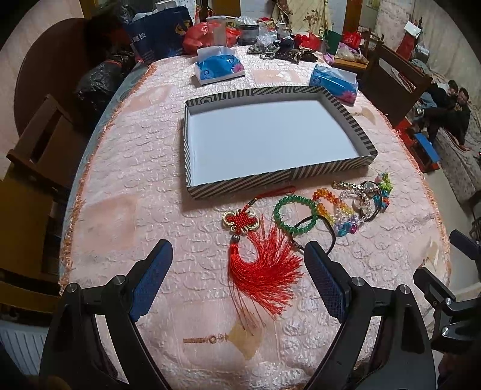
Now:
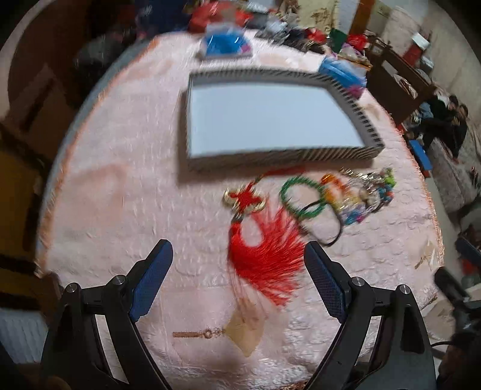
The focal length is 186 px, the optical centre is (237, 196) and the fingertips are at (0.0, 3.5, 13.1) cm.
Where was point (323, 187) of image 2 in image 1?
[315, 202]
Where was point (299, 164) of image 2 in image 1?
[291, 183]
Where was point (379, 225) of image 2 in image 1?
[374, 233]
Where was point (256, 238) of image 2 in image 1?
[252, 255]
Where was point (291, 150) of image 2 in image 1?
[282, 170]
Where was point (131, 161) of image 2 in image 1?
[139, 191]
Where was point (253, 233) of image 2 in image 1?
[249, 251]
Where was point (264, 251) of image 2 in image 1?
[260, 266]
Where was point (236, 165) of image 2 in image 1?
[232, 190]
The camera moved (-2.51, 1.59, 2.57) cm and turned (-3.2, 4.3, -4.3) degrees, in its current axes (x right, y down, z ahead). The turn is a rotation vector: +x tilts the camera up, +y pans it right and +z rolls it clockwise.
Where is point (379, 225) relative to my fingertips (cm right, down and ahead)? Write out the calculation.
Match in image 1: (374, 233)
Lens distortion: too large to triangulate
Depth: about 22.3 cm
Right of the camera: about 21.9 cm
Down from the camera: about 4.5 cm
From the fingertips = (right, down, depth) - fingertips = (21.9, 4.5, 22.3) - (0.0, 3.5, 13.1) = (21.9, 1.0, 9.2) cm
Between the fingers? no
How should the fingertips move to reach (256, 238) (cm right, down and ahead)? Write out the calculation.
Match in image 1: (252, 255)
Lens distortion: small
Without the rotation = (252, 255) rotated by (3.2, -4.3, 4.3) degrees = (234, 244)
Shift in x = 234 - 256 = -22 px
Pixels from centre = 234 - 237 = -3 px
Depth = (focal length * move right - pixels from centre * move ahead) / shift = (186 * (-2.51) - (-3) * 2.57) / (-22) = (-466.86 - (-7.71)) / (-22) = -459.15 / (-22) = 20.9 cm
Right of the camera = (x - centre x) * depth / focal length = (256 - 237) * 20.9 / 186 = 2.1 cm
Down from the camera = (y - centre y) * depth / focal length = (238 - 196) * 20.9 / 186 = 4.7 cm
From the fingertips = (right, down, depth) - fingertips = (2.1, 4.7, 20.9) - (0.0, 3.5, 13.1) = (2.1, 1.2, 7.8) cm
Between the fingers? no
